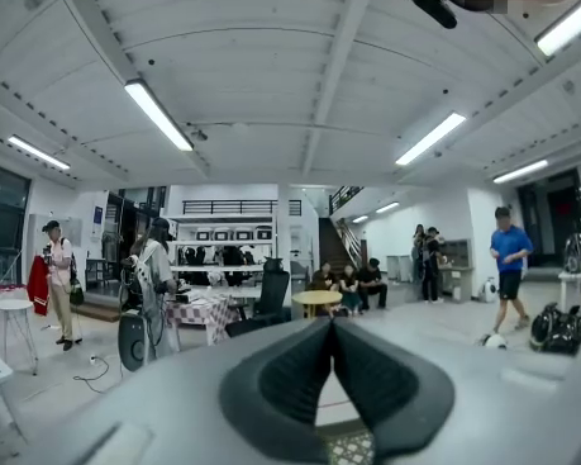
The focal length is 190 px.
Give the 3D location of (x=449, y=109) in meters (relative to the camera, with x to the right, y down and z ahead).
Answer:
(1.906, -1.537, 1.569)

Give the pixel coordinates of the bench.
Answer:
[355, 464]

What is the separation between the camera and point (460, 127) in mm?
1782

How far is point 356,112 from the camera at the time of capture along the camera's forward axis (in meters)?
1.964

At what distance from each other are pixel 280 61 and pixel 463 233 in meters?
4.336

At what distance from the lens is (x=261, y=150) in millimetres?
2964

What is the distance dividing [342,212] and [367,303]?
2368 mm

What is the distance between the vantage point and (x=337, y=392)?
1411 millimetres

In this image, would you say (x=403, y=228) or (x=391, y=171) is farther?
(x=403, y=228)

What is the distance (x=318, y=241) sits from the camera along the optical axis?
490.8cm

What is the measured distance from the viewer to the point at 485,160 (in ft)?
8.024

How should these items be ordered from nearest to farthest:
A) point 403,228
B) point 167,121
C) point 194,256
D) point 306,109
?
point 167,121 < point 306,109 < point 194,256 < point 403,228

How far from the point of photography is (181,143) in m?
2.087

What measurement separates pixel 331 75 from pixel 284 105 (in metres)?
0.778

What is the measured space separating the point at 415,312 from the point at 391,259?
2284 millimetres

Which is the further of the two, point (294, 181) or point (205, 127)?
point (294, 181)

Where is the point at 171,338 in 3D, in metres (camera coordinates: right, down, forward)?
(-1.602, 1.385, 2.230)

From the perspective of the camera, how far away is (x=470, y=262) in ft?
9.218
